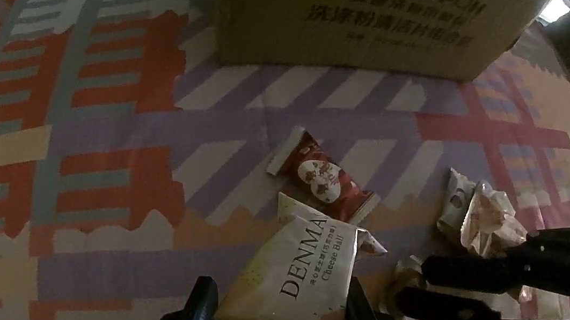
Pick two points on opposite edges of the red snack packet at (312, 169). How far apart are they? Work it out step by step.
Physical span ≈ 6.6 cm
Edges: (280, 145), (369, 213)
Span in pixels = √((369 - 280)² + (213 - 145)²) = 112 px
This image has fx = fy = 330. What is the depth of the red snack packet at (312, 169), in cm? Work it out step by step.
Depth = focal length × physical span / span in pixels = 330 × 6.6 / 112 = 19.4 cm
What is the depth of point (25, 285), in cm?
14.6
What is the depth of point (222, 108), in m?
0.20
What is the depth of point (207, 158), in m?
0.19
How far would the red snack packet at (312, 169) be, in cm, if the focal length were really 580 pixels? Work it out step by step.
Depth = focal length × physical span / span in pixels = 580 × 6.6 / 112 = 34.2 cm
